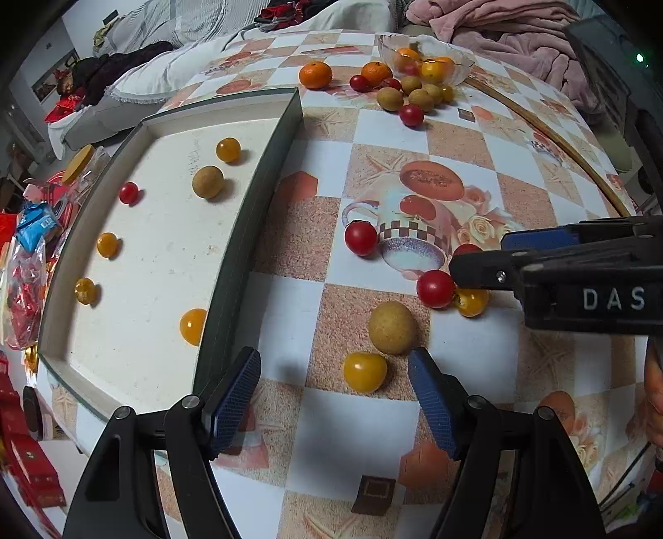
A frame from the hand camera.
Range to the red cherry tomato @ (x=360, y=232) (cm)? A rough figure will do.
~15 centimeters
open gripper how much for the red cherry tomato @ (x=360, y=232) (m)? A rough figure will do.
~0.02 meters
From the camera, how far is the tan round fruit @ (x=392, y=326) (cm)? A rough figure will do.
~12 centimeters
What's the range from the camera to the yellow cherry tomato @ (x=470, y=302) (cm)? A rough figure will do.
~13 centimeters
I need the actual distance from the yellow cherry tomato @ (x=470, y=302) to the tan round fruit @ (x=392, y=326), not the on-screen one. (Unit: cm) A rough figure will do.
~5 centimeters
